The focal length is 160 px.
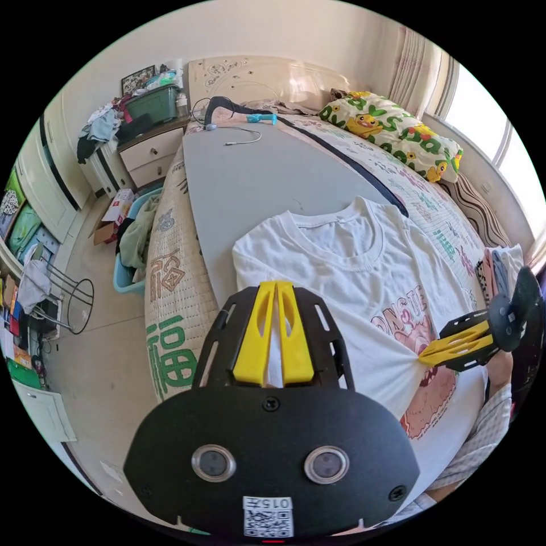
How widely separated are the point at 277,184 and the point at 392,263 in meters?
0.32

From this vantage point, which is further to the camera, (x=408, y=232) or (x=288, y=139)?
(x=288, y=139)

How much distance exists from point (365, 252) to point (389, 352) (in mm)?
185

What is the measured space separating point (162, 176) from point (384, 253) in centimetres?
174.8

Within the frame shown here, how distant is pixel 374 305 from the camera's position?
23.0cm

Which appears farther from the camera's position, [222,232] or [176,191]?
[176,191]

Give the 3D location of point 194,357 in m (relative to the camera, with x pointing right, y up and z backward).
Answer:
(-0.112, -0.112, -0.191)

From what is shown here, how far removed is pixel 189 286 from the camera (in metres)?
0.24

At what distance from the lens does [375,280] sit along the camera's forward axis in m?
0.25

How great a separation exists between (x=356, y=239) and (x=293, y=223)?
0.14 m

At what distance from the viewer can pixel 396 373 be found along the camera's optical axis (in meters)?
0.18

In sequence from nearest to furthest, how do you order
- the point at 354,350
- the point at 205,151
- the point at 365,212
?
the point at 354,350
the point at 365,212
the point at 205,151

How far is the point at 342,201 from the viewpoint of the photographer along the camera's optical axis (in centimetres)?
35.5

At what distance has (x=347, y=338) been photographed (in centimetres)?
20.1

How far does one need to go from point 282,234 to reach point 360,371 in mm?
251

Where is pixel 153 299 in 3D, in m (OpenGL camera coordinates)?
(-0.221, -0.040, -0.239)

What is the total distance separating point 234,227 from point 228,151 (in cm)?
42.9

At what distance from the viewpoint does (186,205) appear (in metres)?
0.34

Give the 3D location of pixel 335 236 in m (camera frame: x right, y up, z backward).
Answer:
(0.120, 0.079, -0.292)

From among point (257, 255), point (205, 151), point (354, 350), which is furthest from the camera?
point (205, 151)

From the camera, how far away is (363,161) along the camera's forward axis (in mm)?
560

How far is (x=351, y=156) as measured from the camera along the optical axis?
577 millimetres

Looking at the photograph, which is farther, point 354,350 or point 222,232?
point 222,232
